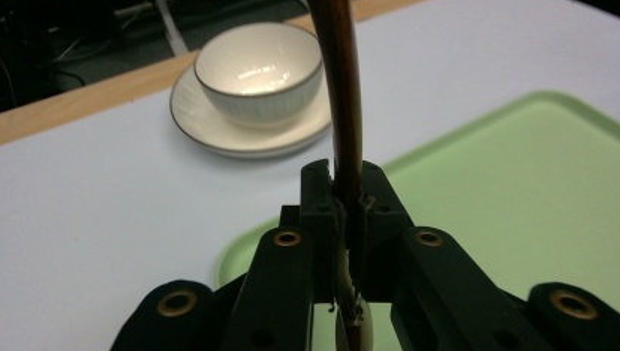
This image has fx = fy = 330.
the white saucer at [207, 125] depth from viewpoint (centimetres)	31.8
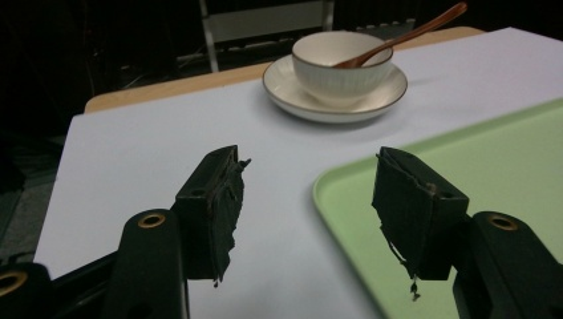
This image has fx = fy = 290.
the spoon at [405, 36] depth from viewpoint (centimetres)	32.0
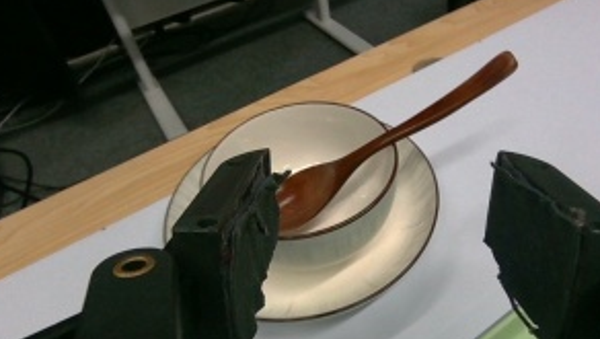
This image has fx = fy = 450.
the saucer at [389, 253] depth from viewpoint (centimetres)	26.8
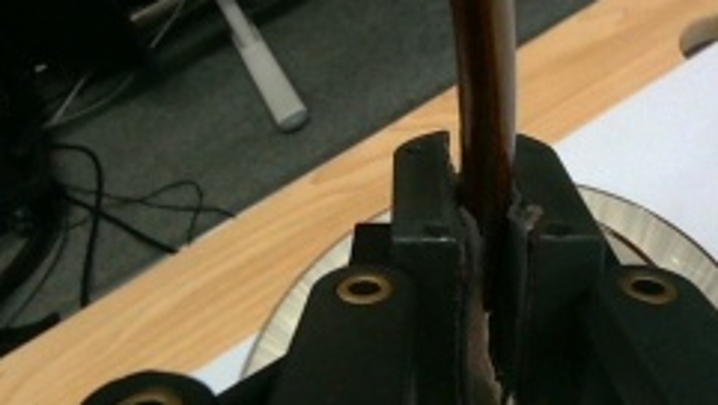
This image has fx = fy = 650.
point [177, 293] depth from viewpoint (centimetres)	36.1
